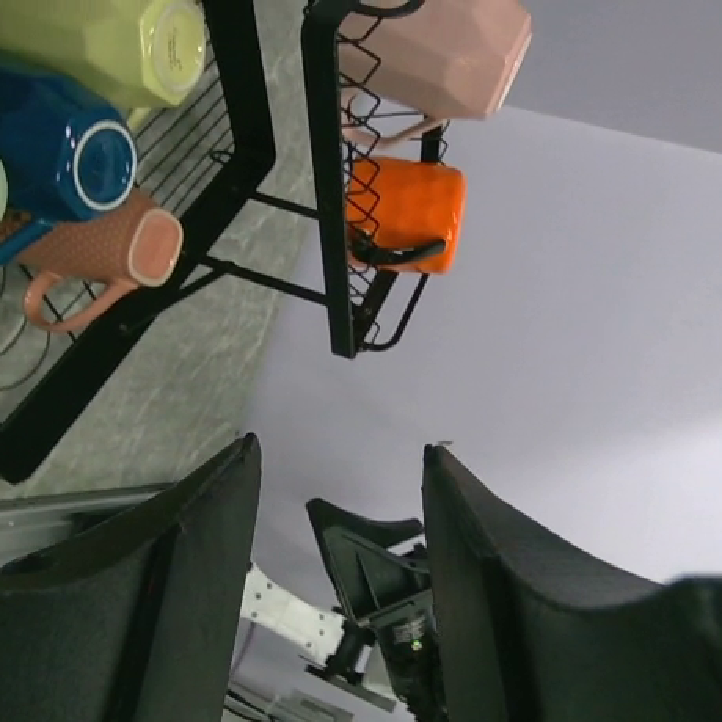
In 3D, how far are the fingertips from the blue cup located at column 61, row 142 (cm)? A rough figure will do. Leave out the unit. Answer: 25
